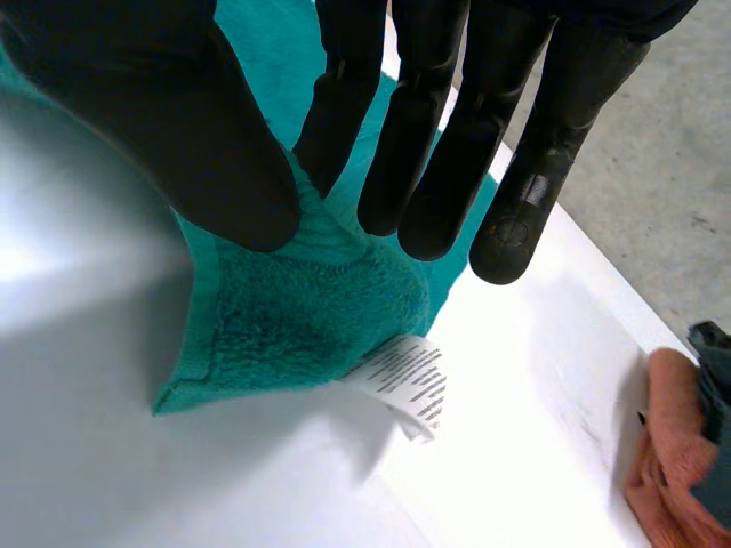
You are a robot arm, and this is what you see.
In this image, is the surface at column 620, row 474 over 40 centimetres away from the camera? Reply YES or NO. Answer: NO
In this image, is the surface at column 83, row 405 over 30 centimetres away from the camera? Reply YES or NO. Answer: NO
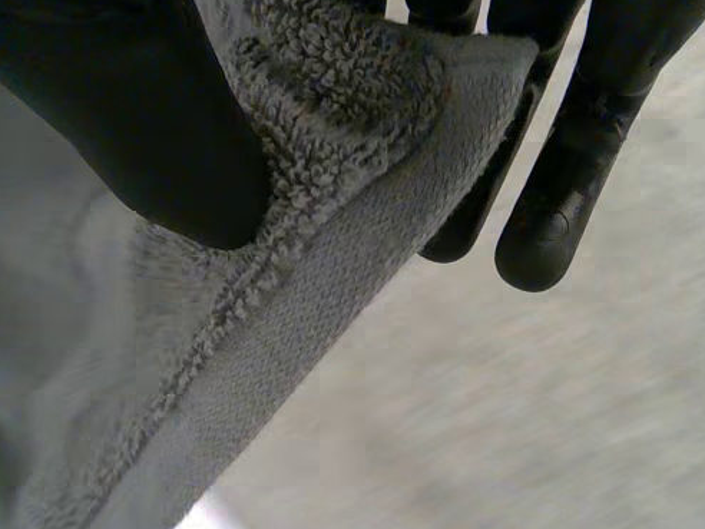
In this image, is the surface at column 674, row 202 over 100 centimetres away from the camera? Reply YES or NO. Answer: NO
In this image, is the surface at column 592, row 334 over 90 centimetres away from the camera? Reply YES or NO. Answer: NO
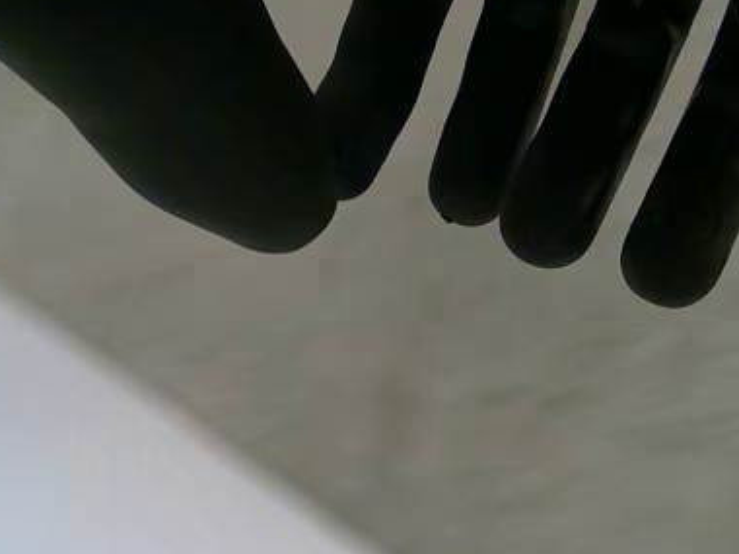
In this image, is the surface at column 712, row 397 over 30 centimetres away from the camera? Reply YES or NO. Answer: YES
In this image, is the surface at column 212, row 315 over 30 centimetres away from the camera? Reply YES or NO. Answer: YES
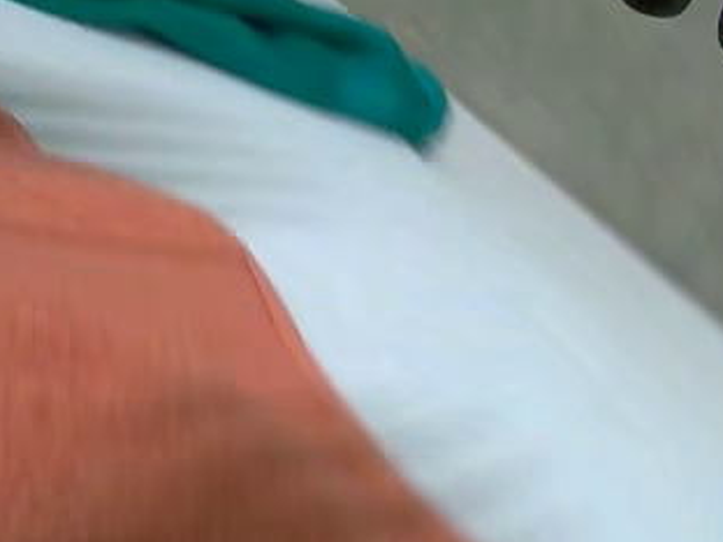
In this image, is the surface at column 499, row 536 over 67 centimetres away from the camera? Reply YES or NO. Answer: NO
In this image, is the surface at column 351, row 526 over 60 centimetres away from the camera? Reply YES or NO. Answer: NO
